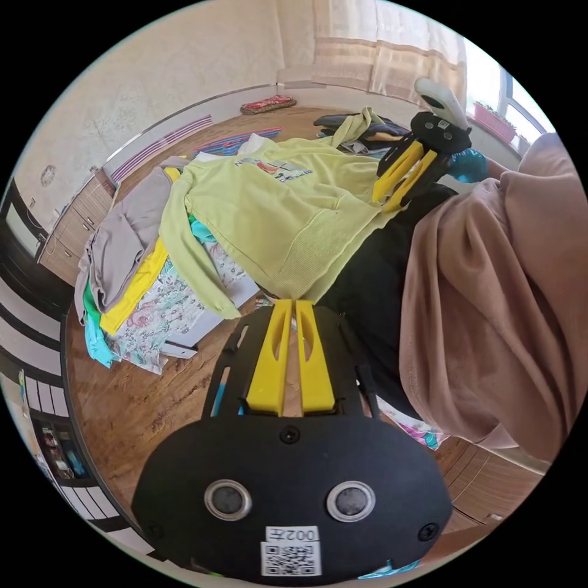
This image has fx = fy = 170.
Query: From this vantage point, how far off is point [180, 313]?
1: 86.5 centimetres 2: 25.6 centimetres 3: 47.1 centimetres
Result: 3
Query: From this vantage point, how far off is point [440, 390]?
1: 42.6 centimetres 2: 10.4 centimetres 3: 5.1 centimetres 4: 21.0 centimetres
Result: 2
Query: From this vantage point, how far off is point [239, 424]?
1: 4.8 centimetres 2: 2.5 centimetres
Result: 1
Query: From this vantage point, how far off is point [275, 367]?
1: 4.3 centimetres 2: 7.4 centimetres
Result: 2
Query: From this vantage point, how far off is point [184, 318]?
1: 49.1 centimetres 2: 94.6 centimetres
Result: 1
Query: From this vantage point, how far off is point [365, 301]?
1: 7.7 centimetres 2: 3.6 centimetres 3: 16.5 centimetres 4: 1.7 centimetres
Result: 3
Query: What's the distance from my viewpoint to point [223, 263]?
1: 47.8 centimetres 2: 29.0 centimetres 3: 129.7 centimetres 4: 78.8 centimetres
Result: 1
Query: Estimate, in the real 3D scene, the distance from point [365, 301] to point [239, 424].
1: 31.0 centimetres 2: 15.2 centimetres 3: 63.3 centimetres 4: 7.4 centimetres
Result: 2
